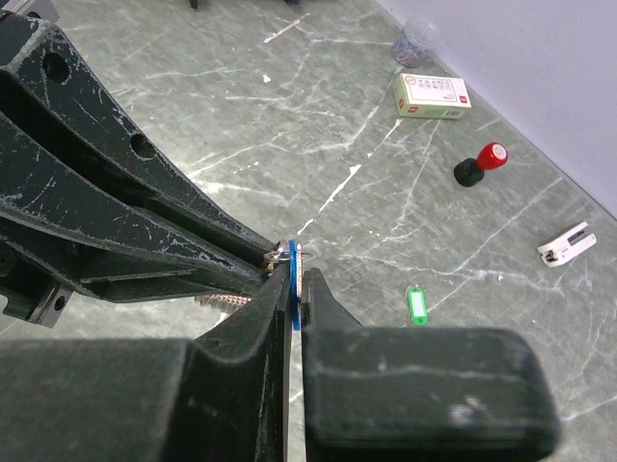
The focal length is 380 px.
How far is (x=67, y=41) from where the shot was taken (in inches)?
4.07

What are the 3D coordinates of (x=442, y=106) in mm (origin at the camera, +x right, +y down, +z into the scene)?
(193, -185, 572)

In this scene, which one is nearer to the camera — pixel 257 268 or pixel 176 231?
pixel 176 231

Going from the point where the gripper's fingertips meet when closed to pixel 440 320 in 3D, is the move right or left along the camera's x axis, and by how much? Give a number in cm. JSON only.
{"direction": "right", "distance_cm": 16.5}

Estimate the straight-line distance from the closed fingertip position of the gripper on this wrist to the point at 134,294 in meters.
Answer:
0.076

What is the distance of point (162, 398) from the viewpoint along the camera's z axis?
0.101 feet

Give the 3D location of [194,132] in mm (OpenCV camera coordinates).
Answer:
(-152, -120, 473)

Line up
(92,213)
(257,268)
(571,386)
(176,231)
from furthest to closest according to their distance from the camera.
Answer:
(571,386), (257,268), (176,231), (92,213)

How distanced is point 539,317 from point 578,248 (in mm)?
128

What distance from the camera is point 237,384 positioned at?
1.84 inches

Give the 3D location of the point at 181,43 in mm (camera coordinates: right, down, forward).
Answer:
(-181, -250, 508)

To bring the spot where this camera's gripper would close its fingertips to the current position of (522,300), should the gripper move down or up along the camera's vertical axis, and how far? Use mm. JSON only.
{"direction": "down", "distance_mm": 88}

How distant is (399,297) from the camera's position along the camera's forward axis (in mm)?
485

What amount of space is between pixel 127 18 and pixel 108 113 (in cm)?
48.7

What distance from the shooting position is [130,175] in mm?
123

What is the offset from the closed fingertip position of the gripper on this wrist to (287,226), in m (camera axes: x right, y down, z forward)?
(-0.031, -0.019, 0.321)

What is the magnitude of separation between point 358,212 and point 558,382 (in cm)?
36.4

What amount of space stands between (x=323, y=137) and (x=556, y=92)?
1.275ft

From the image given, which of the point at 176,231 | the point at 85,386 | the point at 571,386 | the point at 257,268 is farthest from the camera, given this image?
the point at 571,386

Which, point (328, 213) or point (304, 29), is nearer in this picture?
point (328, 213)

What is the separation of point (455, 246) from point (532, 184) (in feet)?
0.688

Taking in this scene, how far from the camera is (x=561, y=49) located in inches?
21.68

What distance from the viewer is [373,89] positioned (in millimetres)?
585

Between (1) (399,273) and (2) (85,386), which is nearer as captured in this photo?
(2) (85,386)

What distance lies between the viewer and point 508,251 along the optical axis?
56.4cm

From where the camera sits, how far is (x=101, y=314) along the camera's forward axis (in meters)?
0.379
